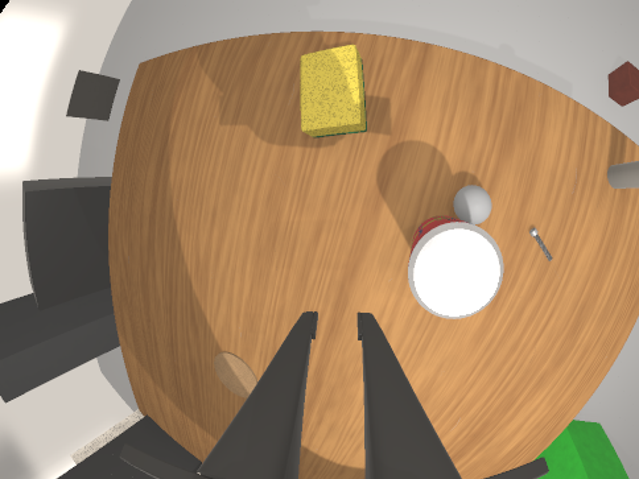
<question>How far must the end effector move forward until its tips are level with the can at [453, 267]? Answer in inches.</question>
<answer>To be level with the can at [453, 267], the gripper must still advance 1.7 in.</answer>
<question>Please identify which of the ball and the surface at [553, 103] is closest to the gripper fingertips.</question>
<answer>Relative to the fingertips, the closer of the ball and the surface at [553, 103] is the ball.</answer>
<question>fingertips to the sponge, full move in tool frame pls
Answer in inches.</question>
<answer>The displacement from the fingertips to the sponge in the end-effector frame is 0.4 in left, 4.5 in up and 7.9 in forward.</answer>
